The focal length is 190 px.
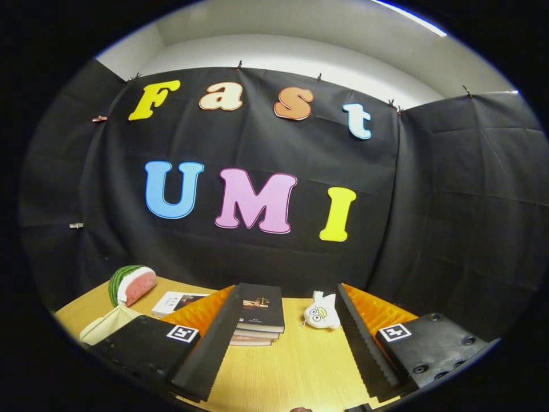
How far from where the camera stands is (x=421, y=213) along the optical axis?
82.6 centimetres

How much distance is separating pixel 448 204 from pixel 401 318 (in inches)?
39.09

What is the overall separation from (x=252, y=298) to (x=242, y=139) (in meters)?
0.796

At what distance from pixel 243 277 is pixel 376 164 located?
1.013 metres

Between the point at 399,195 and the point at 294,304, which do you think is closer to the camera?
the point at 294,304

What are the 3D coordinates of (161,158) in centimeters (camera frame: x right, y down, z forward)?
(-60.1, -28.7, 83.5)

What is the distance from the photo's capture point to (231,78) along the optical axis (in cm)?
84.6

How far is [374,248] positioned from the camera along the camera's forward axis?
95.7cm

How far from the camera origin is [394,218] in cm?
93.8

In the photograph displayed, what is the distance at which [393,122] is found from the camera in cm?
94.7

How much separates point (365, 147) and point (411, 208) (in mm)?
491

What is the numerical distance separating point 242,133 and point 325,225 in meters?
0.679

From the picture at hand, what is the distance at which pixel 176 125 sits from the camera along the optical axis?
0.833 meters

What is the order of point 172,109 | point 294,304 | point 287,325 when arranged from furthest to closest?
point 172,109 > point 294,304 > point 287,325

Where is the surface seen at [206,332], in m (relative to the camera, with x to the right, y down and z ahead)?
(-0.038, 0.075, 0.072)

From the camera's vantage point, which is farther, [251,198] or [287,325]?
[251,198]

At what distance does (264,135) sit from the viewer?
2.857 feet

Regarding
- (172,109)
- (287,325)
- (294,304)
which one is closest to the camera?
(287,325)

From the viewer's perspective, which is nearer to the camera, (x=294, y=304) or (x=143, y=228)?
(x=294, y=304)

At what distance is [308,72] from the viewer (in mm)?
926

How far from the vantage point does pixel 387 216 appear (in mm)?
957

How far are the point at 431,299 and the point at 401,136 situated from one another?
115.6 cm

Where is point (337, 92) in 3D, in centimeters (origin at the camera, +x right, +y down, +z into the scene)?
(36.5, -80.8, 91.1)
